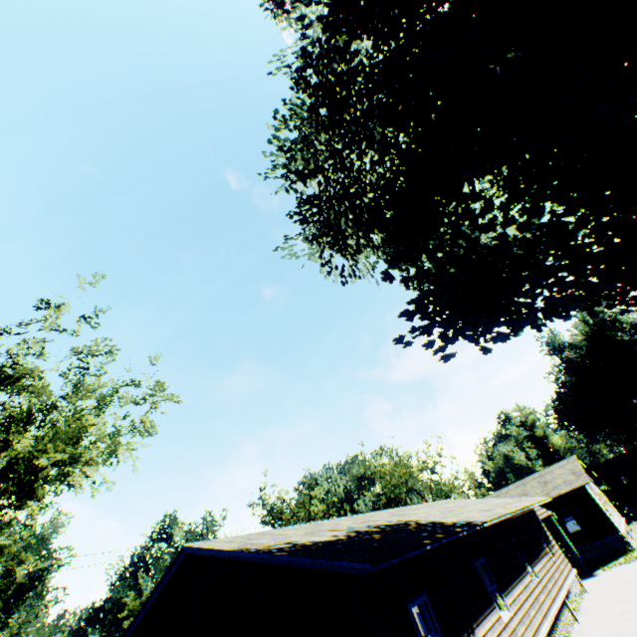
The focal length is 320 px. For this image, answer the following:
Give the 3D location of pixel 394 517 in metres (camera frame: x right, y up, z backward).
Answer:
(3.33, -8.69, -13.94)

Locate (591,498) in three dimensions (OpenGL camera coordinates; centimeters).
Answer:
(2134, -1403, -2488)

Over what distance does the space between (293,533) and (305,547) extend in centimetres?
309

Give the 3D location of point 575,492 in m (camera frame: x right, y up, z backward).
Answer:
(20.65, -13.94, -25.56)

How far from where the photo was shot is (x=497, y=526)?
14.6 metres

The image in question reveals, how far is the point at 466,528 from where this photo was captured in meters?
9.49

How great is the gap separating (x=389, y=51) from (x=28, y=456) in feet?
71.7

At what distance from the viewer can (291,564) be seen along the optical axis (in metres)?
7.15

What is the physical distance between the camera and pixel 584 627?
13.6 m

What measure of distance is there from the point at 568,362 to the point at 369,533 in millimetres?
81902

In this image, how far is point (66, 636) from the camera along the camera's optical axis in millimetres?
61062

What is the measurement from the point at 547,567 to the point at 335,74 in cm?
2533

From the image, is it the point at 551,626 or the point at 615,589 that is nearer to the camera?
the point at 551,626

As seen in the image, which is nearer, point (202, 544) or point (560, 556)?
point (202, 544)

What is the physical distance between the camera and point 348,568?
6.27 meters

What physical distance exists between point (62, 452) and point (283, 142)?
1788 centimetres

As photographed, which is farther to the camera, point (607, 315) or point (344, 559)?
point (607, 315)

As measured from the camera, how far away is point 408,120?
13039 mm

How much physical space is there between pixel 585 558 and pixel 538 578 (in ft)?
52.1

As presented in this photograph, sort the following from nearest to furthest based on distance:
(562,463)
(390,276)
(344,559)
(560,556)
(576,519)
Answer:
1. (344,559)
2. (390,276)
3. (560,556)
4. (576,519)
5. (562,463)

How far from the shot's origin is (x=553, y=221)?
31.9 feet

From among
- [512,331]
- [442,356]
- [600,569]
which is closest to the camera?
[442,356]

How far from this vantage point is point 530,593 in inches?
498
